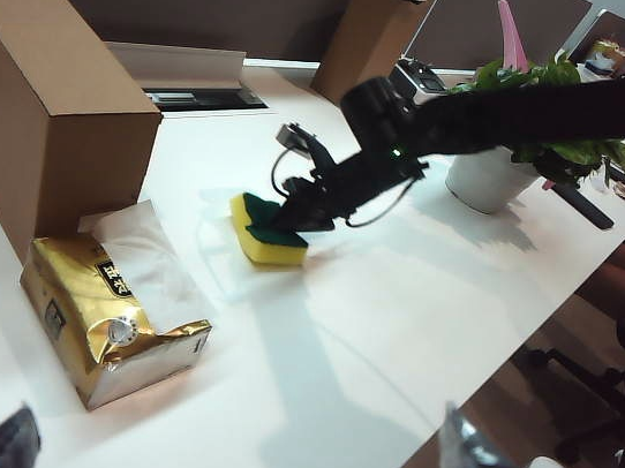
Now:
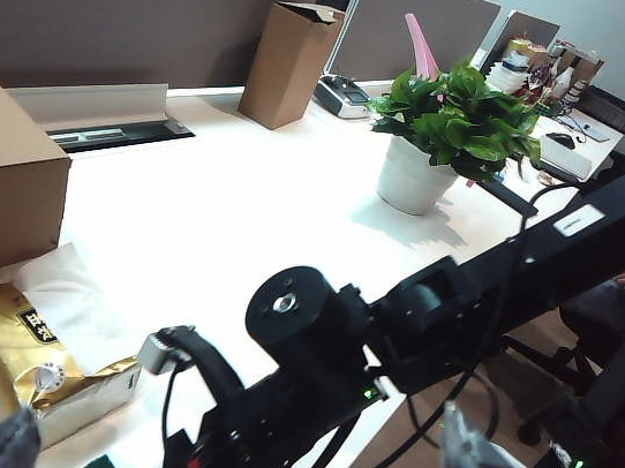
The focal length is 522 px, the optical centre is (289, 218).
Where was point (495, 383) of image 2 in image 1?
[536, 395]
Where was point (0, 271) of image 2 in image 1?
[81, 220]
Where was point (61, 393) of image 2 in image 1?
[133, 348]
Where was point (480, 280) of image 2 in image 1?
moved
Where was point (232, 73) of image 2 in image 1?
[309, 47]
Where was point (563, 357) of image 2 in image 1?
[611, 379]
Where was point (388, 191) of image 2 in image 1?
[459, 185]
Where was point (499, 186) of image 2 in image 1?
[575, 193]
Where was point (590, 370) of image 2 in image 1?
out of view
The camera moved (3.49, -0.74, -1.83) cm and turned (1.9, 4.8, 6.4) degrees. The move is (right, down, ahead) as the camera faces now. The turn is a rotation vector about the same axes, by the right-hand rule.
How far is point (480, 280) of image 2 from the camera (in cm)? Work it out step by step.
Match in image 1: it moved, so can't triangulate
Depth: about 35.0 cm
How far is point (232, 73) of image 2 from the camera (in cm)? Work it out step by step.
Match in image 1: (309, 47)
Lens distortion: small
Without the rotation = (309, 47) rotated by (-1.9, -4.8, -6.4) degrees = (247, 67)
Disparity in x = 247 - 232 = 15 px
Pixels from centre = 247 - 289 = -42 px
Depth = (focal length * move right - pixels from centre * move ahead) / disparity = (522 * 3.49 - (-42) * (-1.83)) / 15 = (1821.78 - 76.86) / 15 = 1744.92 / 15 = 116.3 cm
